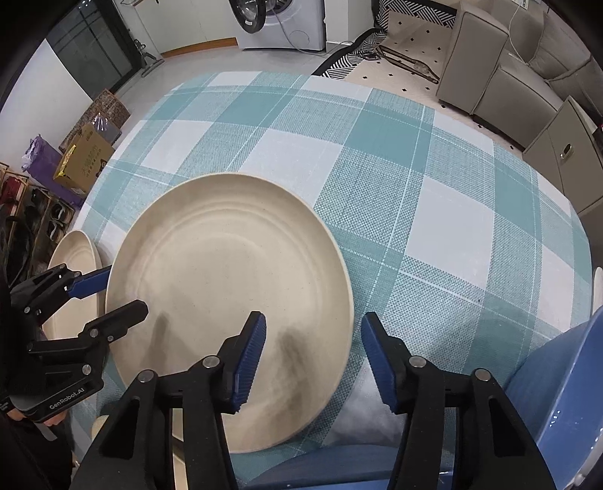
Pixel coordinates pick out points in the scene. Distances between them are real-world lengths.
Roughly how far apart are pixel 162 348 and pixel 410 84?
1.289 m

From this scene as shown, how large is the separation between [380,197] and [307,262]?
77 mm

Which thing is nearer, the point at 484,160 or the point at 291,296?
the point at 291,296

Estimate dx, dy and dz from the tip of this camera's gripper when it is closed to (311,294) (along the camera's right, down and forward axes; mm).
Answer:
(-2, -16, 14)

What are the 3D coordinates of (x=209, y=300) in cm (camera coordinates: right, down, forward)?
(-7.5, 2.9, 15.4)

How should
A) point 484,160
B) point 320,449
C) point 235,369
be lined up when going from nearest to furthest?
point 235,369 < point 320,449 < point 484,160

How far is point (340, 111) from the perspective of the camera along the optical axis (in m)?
0.195

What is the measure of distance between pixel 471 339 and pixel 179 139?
346mm

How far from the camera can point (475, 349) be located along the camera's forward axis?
133 millimetres

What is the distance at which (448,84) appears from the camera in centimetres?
63.2

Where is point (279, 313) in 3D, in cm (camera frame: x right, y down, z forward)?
(-2.2, 3.4, 14.6)

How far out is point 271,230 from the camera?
156mm

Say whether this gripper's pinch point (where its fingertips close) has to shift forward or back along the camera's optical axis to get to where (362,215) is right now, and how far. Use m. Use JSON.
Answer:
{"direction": "forward", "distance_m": 0.037}

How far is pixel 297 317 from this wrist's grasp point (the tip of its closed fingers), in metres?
0.017

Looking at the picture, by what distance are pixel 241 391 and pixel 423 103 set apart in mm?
1142

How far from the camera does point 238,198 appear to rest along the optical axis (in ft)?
0.523

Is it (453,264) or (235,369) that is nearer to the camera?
(235,369)

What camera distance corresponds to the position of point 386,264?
15.5 cm

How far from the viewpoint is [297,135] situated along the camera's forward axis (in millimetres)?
190

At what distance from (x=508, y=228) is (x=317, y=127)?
0.664 ft

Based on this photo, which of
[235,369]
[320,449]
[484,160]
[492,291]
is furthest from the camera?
[484,160]

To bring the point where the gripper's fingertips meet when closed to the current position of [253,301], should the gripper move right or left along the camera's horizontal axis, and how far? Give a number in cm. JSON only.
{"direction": "left", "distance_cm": 4.1}

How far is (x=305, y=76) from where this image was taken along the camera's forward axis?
0.708ft

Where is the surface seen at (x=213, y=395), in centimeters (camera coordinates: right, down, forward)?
(-3.2, 4.4, 6.1)

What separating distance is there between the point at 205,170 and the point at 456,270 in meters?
0.233

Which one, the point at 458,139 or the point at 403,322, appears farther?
the point at 458,139

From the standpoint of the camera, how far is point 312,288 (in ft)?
0.470
